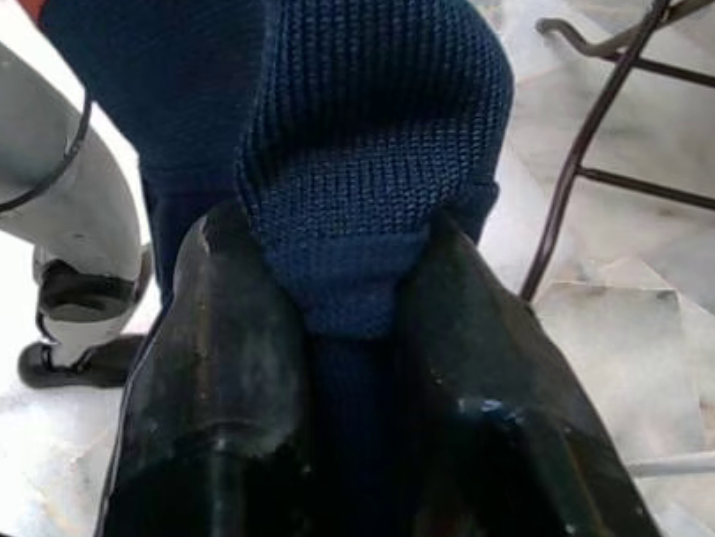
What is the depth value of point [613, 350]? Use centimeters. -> About 108cm
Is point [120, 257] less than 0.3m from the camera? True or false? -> False
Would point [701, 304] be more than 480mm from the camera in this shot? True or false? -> True
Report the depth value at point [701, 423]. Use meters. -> About 1.07m
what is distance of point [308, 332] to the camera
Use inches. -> About 3in
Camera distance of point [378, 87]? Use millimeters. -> About 68mm
